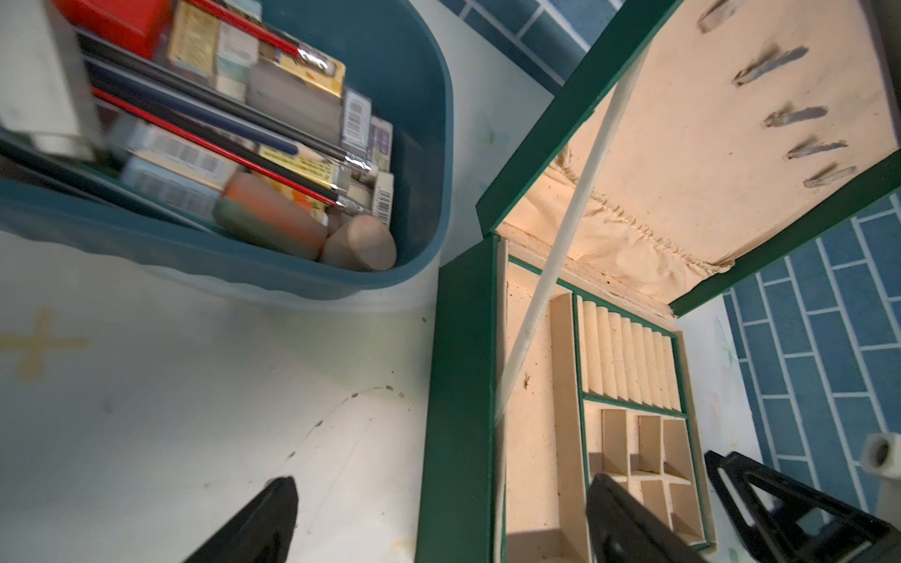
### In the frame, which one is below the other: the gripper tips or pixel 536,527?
In the frame, pixel 536,527 is below the gripper tips.

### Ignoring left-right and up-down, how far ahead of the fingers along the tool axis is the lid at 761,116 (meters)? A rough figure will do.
That'd be 0.13 m.

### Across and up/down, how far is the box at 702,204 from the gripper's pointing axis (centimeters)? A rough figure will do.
To line the gripper up with the box at 702,204 in its own frame, it should move 17 cm to the right and 5 cm up.

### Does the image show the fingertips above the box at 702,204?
No.

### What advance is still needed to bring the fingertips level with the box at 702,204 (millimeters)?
Around 145 mm to go.

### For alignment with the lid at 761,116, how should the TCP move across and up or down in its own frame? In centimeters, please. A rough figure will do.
Shift 17 cm to the right and 10 cm up.

